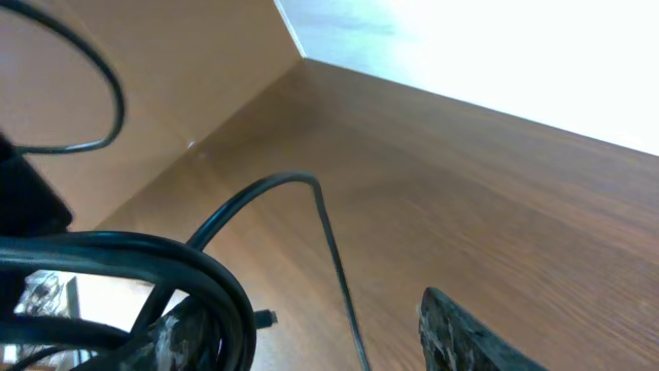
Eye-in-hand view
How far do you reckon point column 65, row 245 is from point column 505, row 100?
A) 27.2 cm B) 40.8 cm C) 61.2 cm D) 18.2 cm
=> C) 61.2 cm
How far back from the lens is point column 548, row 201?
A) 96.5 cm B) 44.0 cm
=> B) 44.0 cm
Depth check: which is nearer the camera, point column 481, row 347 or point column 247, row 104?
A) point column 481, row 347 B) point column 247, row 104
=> A) point column 481, row 347
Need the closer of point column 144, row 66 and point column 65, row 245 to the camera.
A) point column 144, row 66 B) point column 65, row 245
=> B) point column 65, row 245
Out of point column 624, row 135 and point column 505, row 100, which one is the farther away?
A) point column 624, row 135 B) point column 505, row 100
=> B) point column 505, row 100
